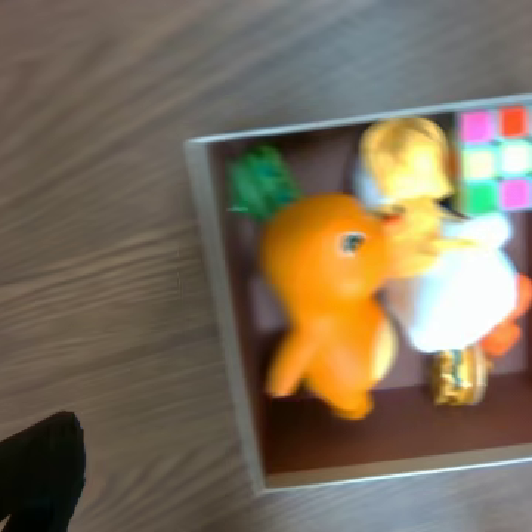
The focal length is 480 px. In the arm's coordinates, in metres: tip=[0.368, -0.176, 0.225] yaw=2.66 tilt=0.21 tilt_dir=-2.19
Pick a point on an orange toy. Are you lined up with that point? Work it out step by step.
Orange toy: at (324, 250)
Where the gripper would land: (310, 268)
Error right in the image: about 0.007 m
Error up in the image: about 0.009 m
Image right, in the arm's axes = (cos(yaw), sin(yaw)) = (cos(2.66), sin(2.66)) = (-0.886, 0.463)
Image up, in the arm's axes = (-sin(yaw), cos(yaw)) = (-0.463, -0.886)
Move = error right * image right + error up * image up = 0.007 * (-0.886, 0.463) + 0.009 * (-0.463, -0.886) = (-0.010, -0.005) m
Goal = tip + move = (0.368, -0.176) + (-0.010, -0.005) = (0.358, -0.181) m
Distance to move = sqrt((-0.010)^2 + (-0.005)^2) = 0.011 m
Lined up (within 0.02 m)? 0.011 < 0.02, so yes
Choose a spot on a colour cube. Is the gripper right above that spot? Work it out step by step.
Colour cube: at (512, 138)
Where the gripper would land: (310, 268)
Error right in the image: about 0.105 m
Error up in the image: about 0.062 m
Image right, in the arm's axes = (cos(yaw), sin(yaw)) = (cos(2.66), sin(2.66)) = (-0.886, 0.463)
Image up, in the arm's axes = (-sin(yaw), cos(yaw)) = (-0.463, -0.886)
Move = error right * image right + error up * image up = 0.105 * (-0.886, 0.463) + 0.062 * (-0.463, -0.886) = (-0.122, -0.006) m
Goal = tip + move = (0.368, -0.176) + (-0.122, -0.006) = (0.246, -0.182) m
Distance to move = sqrt((-0.122)^2 + (-0.006)^2) = 0.122 m
Lined up (within 0.02 m)? 0.122 >= 0.02, so no
